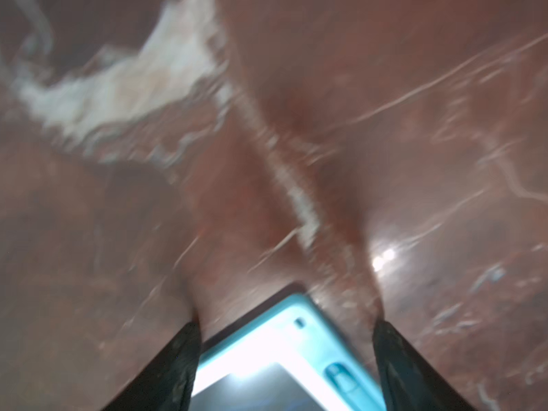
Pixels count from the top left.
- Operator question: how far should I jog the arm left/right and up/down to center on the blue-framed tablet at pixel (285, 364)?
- left 0.0 inches, down 0.5 inches
